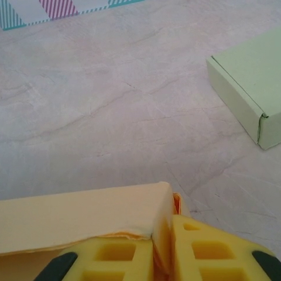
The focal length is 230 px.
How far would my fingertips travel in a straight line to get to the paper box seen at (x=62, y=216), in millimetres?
42mm

